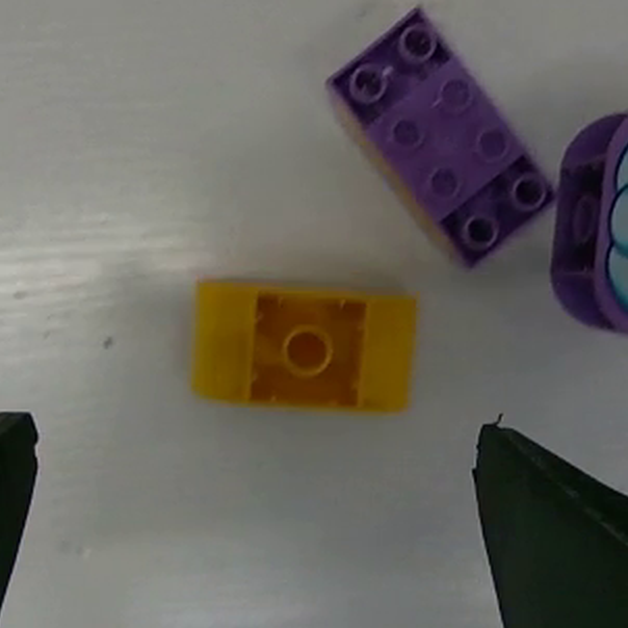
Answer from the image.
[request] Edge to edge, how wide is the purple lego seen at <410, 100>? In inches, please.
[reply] 1.3 inches
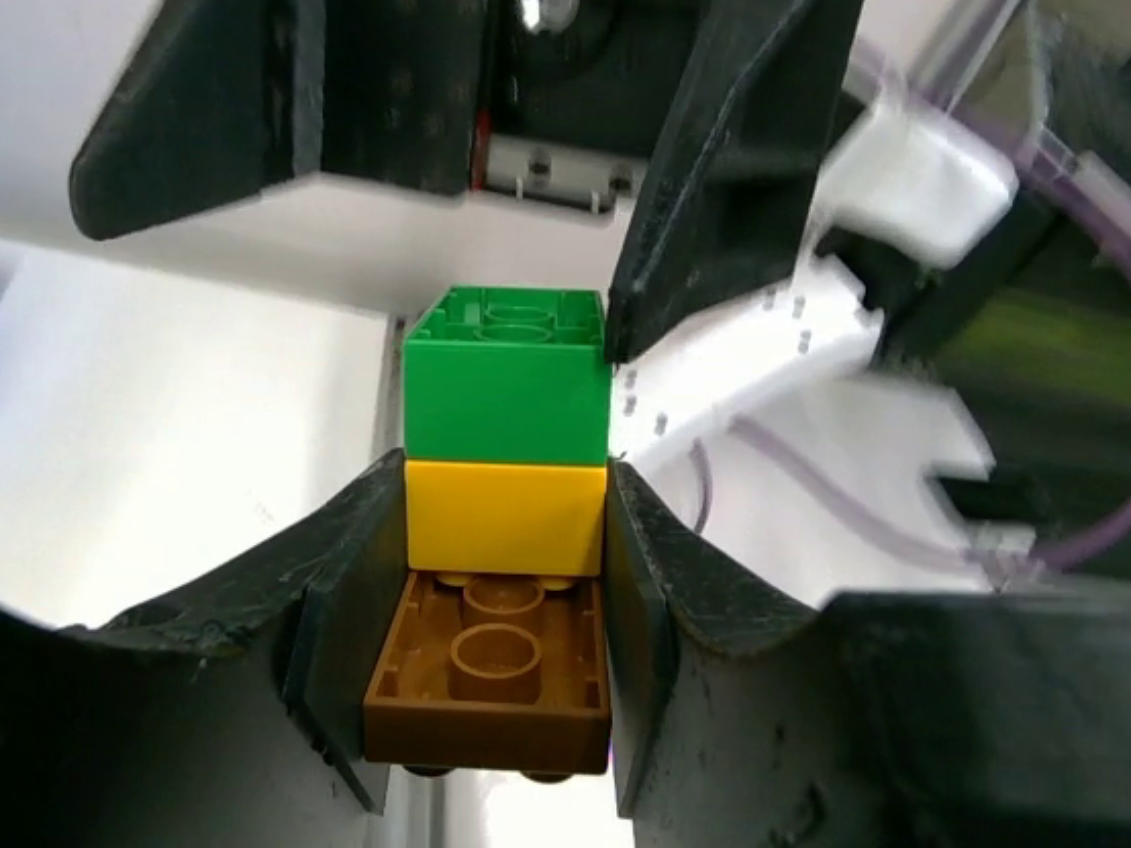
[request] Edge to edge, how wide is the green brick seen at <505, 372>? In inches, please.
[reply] 1.2 inches
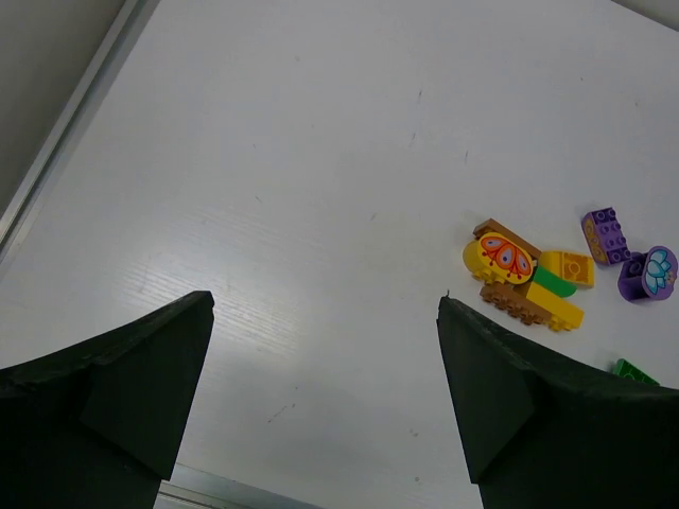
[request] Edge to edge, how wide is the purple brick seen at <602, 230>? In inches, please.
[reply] 1.4 inches
